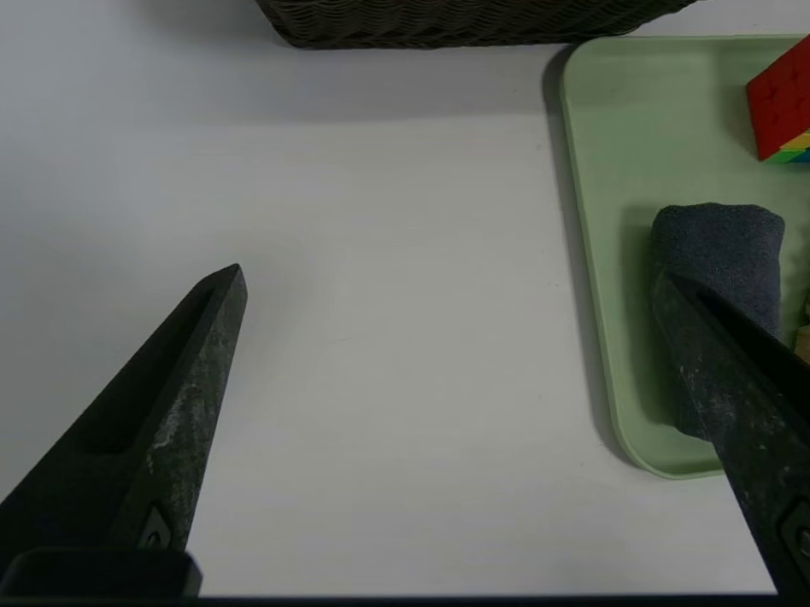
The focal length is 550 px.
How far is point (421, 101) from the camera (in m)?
0.337
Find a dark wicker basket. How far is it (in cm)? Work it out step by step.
Pixel: (321, 19)
Endpoints: (269, 20), (650, 20)
Apparent size = 650 - 269 = 381 px
Actual size: about 22.2 cm
Depth = focal length * actual size / apparent size = 550 * 22.2 / 381 = 32.0 cm
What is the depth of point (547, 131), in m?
0.342
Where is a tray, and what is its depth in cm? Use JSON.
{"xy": [659, 131], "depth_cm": 34.8}
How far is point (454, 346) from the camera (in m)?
0.309
